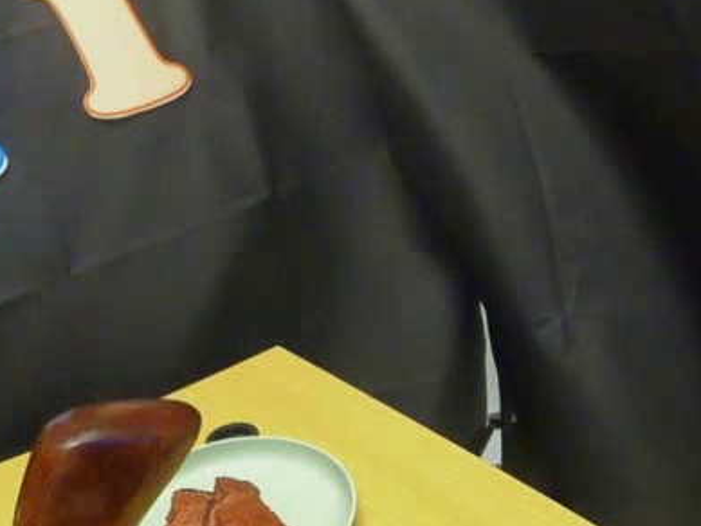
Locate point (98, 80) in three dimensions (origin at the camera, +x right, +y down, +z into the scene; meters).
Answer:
(-0.323, -0.300, 0.730)

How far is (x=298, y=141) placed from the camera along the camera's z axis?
0.853m

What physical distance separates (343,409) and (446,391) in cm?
31.9

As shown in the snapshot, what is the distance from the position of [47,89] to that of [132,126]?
0.133m

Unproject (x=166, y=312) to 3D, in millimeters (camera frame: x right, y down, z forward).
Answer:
(-259, 80, 789)

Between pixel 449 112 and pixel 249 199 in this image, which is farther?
pixel 249 199

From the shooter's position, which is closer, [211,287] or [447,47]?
[447,47]

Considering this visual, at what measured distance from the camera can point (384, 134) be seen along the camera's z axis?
834 millimetres

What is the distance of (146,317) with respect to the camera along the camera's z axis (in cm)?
77.3

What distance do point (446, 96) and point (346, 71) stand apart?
0.162m

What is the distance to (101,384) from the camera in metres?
0.738

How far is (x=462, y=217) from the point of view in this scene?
77.4 centimetres

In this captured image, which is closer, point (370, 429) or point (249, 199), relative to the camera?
point (370, 429)

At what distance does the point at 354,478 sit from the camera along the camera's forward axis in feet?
1.621

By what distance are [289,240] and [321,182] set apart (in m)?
0.112

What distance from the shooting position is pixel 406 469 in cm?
49.7

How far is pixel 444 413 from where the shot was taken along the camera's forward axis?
89.2 cm

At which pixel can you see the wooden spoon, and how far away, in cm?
(78, 521), 7.6 cm
